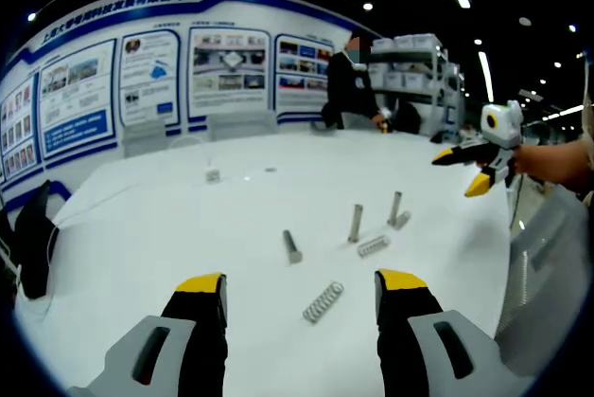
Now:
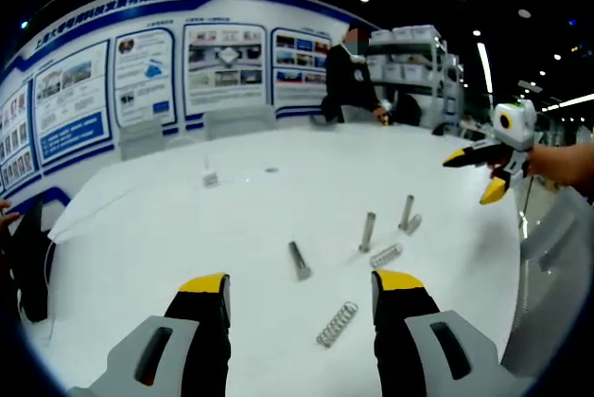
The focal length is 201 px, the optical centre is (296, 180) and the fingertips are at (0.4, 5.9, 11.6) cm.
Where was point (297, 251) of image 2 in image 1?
[290, 238]
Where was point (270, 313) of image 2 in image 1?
[263, 291]
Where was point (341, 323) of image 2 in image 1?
[327, 302]
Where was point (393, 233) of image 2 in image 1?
[381, 227]
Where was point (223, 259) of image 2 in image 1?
[220, 251]
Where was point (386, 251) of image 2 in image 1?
[373, 241]
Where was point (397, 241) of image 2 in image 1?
[385, 233]
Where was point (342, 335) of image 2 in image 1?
[329, 313]
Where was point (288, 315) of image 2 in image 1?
[278, 293]
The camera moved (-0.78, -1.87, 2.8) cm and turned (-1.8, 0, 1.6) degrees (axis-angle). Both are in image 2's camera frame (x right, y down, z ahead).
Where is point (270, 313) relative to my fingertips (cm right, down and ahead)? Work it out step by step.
Same point in image 1: (263, 291)
Lens distortion: too large to triangulate
Depth by eye ≈ 17.1 cm
Right of the camera ≈ -2.6 cm
Down from the camera ≈ 13.5 cm
Offset = (right, down, depth) - fingertips = (-2.6, 13.5, 17.1) - (0.4, 5.9, 11.6) = (-3.0, 7.6, 5.5) cm
Would the fingertips close on that exact spot? no
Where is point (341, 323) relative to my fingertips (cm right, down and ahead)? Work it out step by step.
Same point in image 1: (327, 302)
Lens distortion: too large to triangulate
Depth by eye ≈ 15.6 cm
Right of the camera ≈ 4.4 cm
Down from the camera ≈ 14.0 cm
Offset = (right, down, depth) - fingertips = (4.4, 14.0, 15.6) - (0.4, 5.9, 11.6) = (4.0, 8.1, 4.0) cm
Would the fingertips close on that exact spot? no
